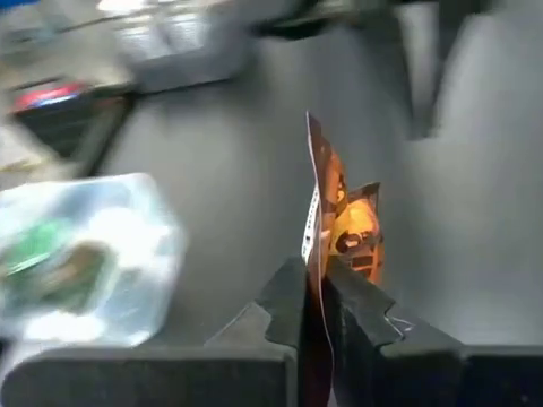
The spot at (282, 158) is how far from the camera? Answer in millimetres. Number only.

393

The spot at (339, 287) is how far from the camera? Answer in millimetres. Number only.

81

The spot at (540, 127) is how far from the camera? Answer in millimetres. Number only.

313

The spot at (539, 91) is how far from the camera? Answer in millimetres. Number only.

334

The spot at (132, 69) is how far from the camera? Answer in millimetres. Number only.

524

